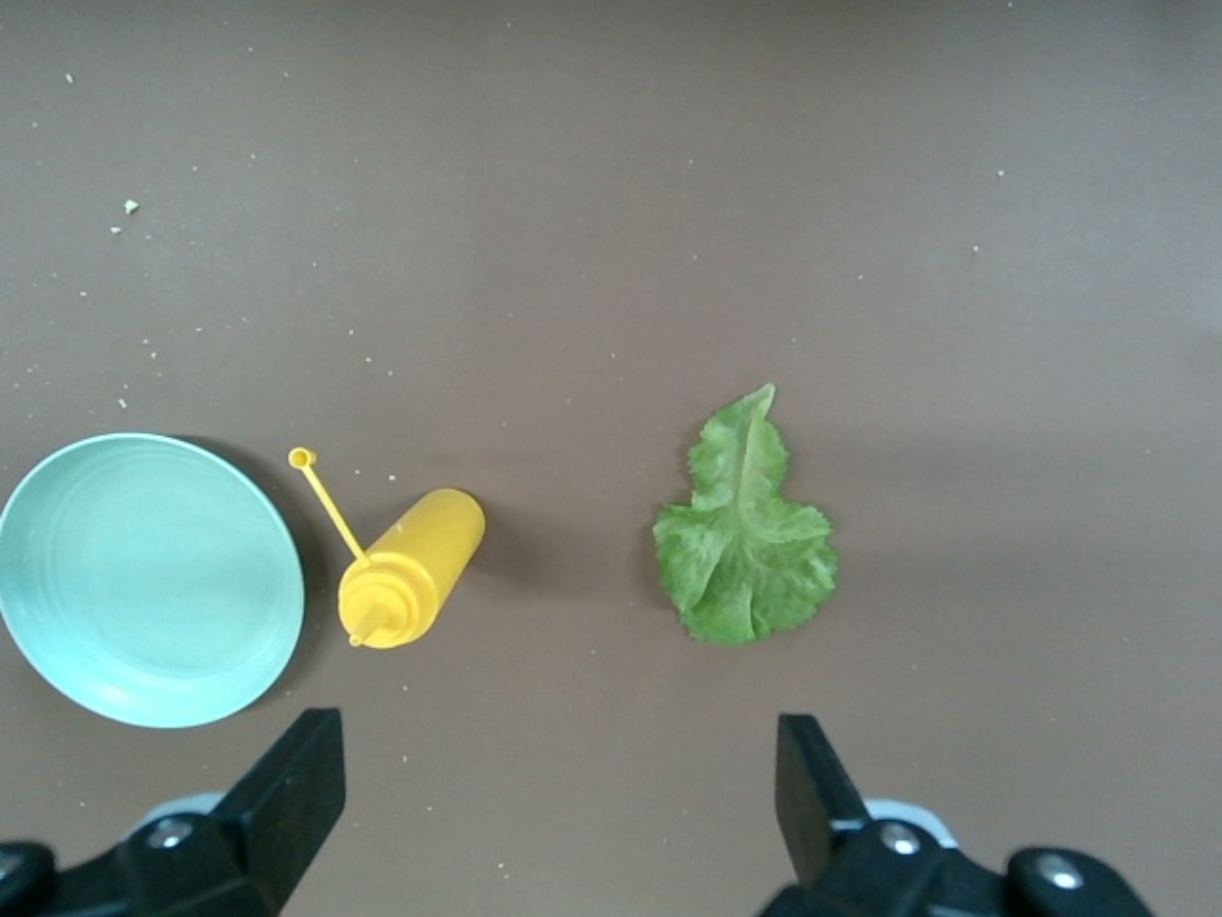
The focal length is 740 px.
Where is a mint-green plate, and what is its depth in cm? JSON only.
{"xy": [155, 593], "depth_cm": 49.1}
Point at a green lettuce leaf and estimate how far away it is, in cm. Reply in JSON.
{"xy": [745, 554], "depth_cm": 47.8}
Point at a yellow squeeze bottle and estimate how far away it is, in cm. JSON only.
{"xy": [396, 583], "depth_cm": 33.9}
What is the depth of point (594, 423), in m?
0.476
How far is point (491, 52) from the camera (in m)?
0.435
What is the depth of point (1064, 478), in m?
0.481
